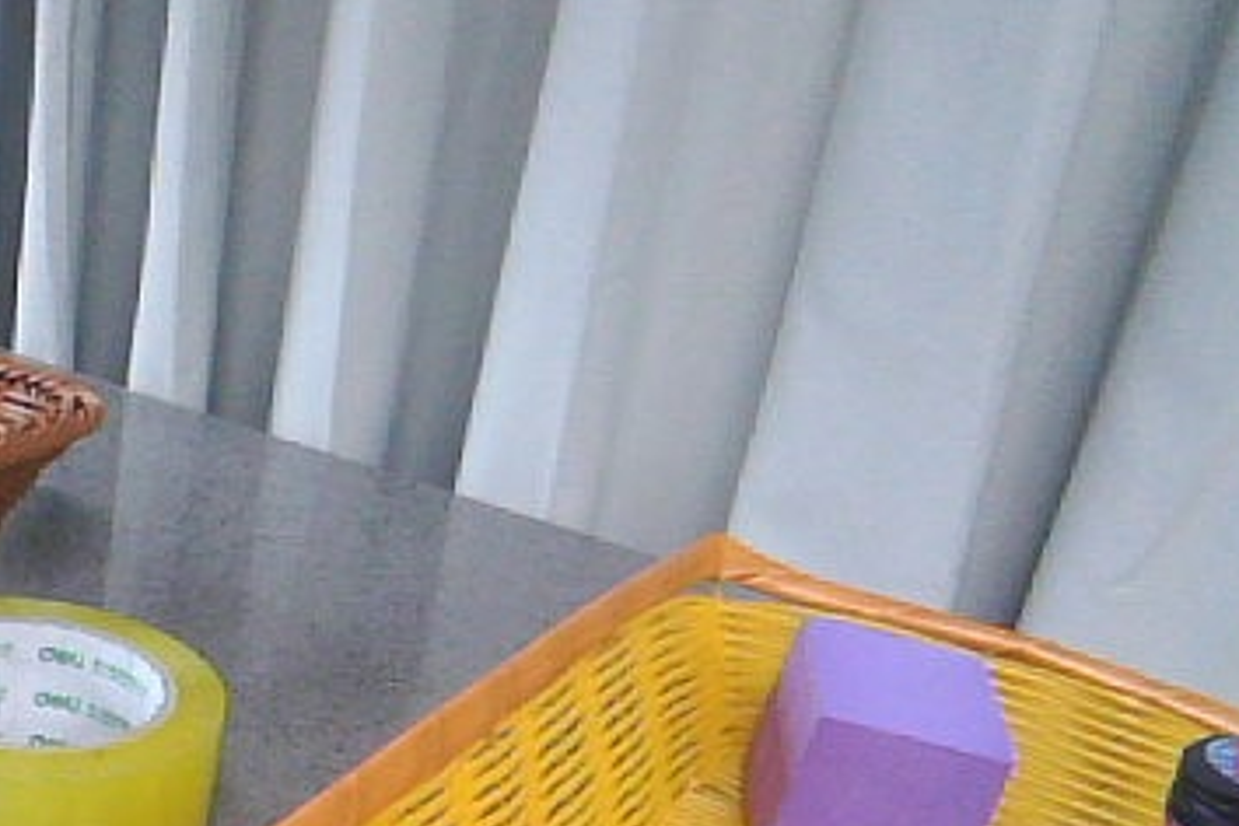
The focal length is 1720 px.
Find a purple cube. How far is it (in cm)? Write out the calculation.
Position in the image: (883, 754)
Edge pixels: (758, 732), (998, 797)
Apparent size = sqrt((998 - 758)**2 + (797 - 732)**2) = 249 px
Real size ~ 7.6 cm
Distance = focal length * real size / apparent size = 1720 * 7.6 / 249 = 52.5 cm
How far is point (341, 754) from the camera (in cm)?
56.6
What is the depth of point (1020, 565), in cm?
76.2
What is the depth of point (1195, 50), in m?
0.681
